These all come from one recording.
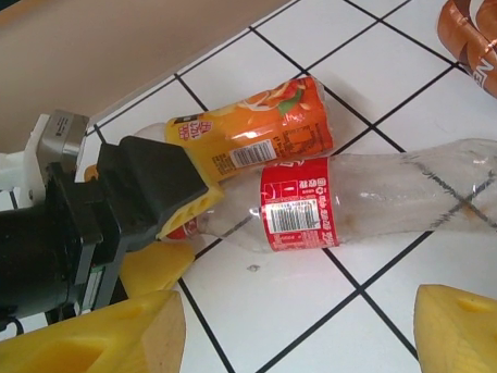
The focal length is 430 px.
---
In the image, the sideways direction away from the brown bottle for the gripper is left.
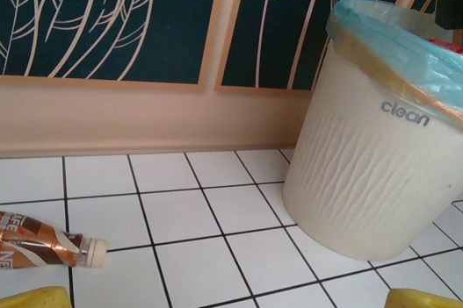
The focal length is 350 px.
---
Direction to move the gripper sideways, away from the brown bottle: right.
